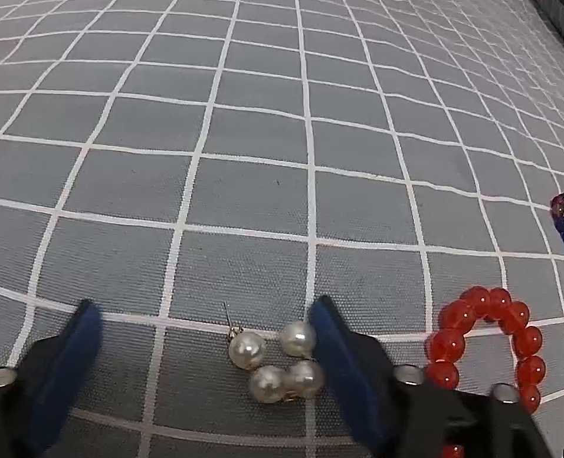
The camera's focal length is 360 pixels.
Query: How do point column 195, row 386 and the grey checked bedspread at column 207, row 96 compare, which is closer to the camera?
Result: point column 195, row 386
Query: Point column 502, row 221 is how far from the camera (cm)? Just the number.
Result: 17.1
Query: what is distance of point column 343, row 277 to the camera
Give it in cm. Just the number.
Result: 13.2
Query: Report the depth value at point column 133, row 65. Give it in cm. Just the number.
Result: 17.9
